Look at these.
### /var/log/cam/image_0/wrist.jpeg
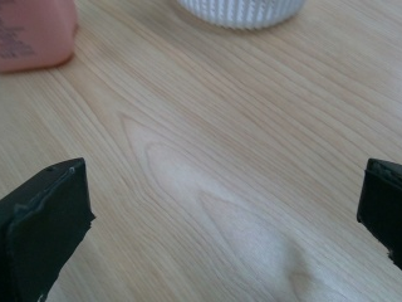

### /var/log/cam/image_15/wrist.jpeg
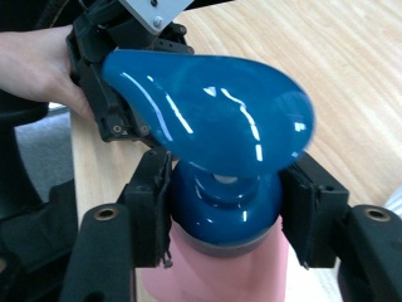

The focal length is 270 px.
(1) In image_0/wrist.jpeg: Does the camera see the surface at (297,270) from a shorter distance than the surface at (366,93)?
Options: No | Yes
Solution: Yes
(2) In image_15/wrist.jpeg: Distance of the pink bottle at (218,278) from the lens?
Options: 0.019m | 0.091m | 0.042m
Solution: 0.091m
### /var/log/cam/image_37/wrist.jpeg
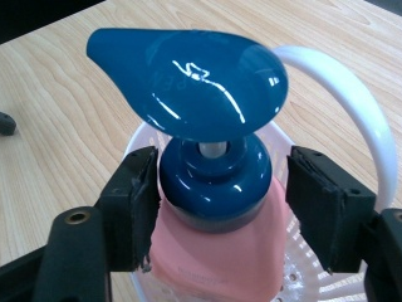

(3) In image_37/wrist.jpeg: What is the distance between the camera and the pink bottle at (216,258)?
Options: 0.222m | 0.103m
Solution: 0.103m
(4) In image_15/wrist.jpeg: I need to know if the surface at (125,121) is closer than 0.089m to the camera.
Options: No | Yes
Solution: No
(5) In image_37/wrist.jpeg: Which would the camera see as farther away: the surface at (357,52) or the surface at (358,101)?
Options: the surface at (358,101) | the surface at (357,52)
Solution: the surface at (357,52)
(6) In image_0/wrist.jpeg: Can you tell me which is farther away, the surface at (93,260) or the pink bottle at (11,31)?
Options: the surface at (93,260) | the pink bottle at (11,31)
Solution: the pink bottle at (11,31)
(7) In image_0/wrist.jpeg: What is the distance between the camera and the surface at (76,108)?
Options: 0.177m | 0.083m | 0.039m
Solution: 0.177m
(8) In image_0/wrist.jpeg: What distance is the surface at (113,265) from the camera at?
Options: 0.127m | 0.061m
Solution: 0.127m
